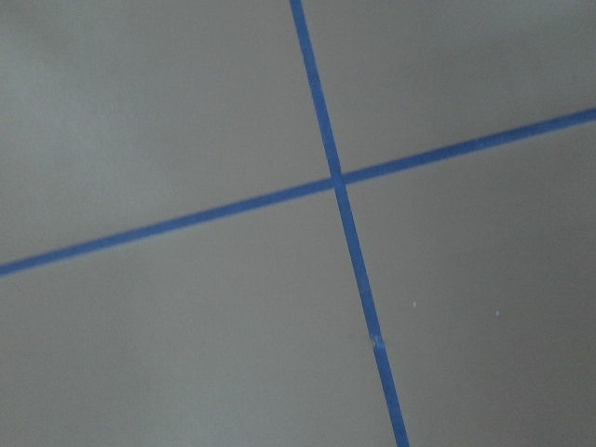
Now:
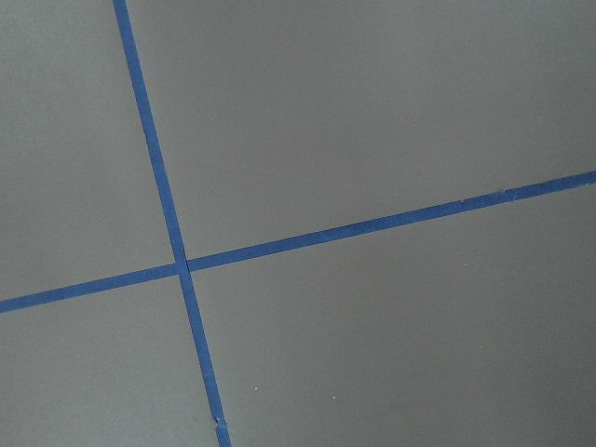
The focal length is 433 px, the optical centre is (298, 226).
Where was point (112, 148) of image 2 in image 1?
[270, 73]
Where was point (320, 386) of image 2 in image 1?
[483, 300]
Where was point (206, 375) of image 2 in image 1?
[362, 290]
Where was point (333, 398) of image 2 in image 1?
[498, 311]
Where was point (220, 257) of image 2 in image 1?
[374, 170]
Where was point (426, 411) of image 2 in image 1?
out of view
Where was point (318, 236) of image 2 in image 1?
[474, 144]
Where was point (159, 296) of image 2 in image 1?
[315, 211]
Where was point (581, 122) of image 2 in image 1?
out of view
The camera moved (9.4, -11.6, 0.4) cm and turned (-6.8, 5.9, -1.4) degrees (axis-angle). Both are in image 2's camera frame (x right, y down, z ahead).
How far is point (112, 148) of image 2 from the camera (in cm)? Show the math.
In image 1: (270, 73)
Lens distortion: small
With the camera's turn undone = (270, 73) rotated by (6.8, -5.9, 1.4) degrees = (227, 9)
Parallax in y = 9 − 148 = -139 px
Pixels from centre = 9 − 226 = -217 px
Depth = (focal length × move down − pixels from centre × move ahead) ÷ parallax = (433 × (-11.6) − (-217) × 0.4) ÷ (-139) = (-5022.8 − (-86.8)) ÷ (-139) = -4936 ÷ (-139) = 35.5 cm
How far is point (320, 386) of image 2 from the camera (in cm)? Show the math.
In image 1: (483, 300)
Lens distortion: small
With the camera's turn undone = (483, 300) rotated by (6.8, -5.9, 1.4) degrees = (429, 250)
Parallax in y = 250 − 386 = -136 px
Pixels from centre = 250 − 226 = 24 px
Depth = (focal length × move down − pixels from centre × move ahead) ÷ parallax = (433 × (-11.6) − 24 × 0.4) ÷ (-136) = (-5022.8 − 9.6) ÷ (-136) = -5032.4 ÷ (-136) = 37.0 cm
